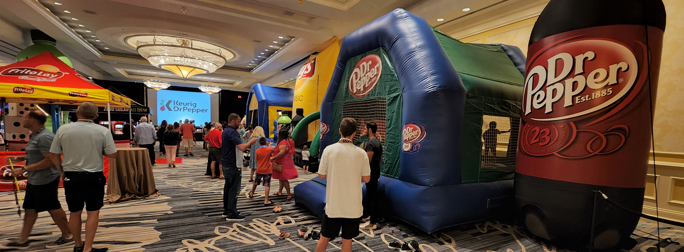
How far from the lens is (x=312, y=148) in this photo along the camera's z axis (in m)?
5.85

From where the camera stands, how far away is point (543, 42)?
3.03 metres

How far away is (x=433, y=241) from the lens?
3137mm

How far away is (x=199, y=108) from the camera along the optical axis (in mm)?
20000

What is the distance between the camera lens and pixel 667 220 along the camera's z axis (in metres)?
1.97

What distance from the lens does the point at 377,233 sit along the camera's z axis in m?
3.37

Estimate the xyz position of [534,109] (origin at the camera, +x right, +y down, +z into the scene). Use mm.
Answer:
(2109, -180, 3098)

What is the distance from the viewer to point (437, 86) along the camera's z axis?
122 inches

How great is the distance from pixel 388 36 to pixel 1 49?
12308mm

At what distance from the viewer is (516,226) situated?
12.1ft

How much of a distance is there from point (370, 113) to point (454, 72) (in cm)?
146

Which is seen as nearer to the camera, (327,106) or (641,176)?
(641,176)

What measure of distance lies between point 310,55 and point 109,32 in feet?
21.5

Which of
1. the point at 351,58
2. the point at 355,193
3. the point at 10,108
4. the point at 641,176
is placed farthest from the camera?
the point at 10,108

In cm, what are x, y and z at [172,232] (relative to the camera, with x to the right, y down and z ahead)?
(-199, 124, 331)

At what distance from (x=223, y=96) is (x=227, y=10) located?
14.5m

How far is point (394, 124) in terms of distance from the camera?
148 inches

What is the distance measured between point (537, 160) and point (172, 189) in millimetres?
5844

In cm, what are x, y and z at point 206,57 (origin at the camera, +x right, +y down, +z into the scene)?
(-468, -235, 973)

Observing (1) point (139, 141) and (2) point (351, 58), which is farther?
(1) point (139, 141)

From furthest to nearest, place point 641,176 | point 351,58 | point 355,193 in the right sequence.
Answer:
point 351,58 → point 641,176 → point 355,193

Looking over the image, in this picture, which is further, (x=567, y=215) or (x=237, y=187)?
(x=237, y=187)

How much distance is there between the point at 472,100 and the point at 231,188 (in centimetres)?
328
